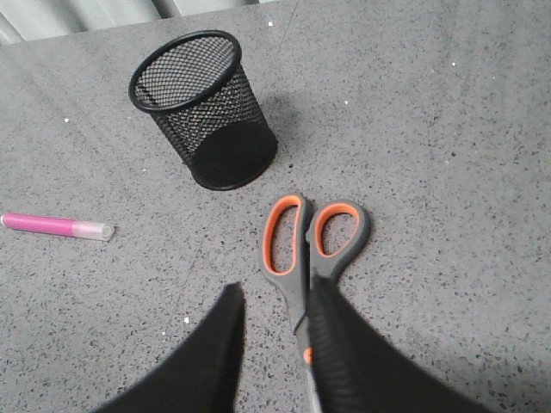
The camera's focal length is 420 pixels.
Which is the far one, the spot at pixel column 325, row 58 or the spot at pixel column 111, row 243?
The spot at pixel column 325, row 58
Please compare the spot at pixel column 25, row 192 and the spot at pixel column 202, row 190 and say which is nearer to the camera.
The spot at pixel column 202, row 190
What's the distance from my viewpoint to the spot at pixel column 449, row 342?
23.5 cm
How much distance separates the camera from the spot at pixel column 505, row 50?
36.0 cm
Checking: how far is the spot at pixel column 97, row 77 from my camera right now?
55.1 cm
